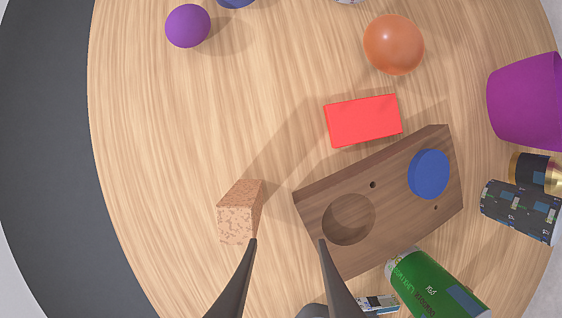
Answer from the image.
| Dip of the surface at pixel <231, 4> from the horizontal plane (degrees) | 90 |
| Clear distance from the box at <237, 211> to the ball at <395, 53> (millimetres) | 140 |
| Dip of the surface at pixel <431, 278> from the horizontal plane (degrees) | 90 |
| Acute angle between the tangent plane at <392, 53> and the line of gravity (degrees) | 38 |
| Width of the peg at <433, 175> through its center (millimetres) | 44 |
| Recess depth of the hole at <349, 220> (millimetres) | 12 |
